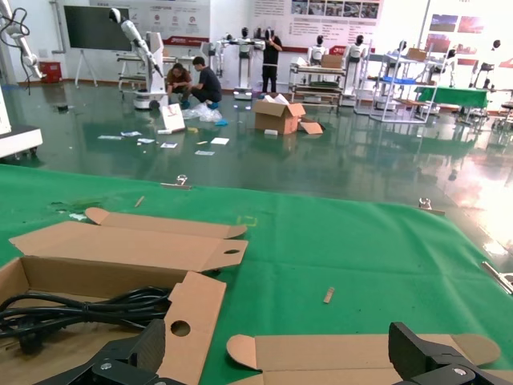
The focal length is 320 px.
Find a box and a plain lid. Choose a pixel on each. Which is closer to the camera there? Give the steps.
Box: pixel (276, 116), depth ≈ 409.9 cm
Plain lid: pixel (113, 220), depth ≈ 58.6 cm
Depths: 58.6 < 409.9
Answer: plain lid
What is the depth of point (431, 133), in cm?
442.9
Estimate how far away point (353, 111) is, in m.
5.382
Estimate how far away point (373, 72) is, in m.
5.294
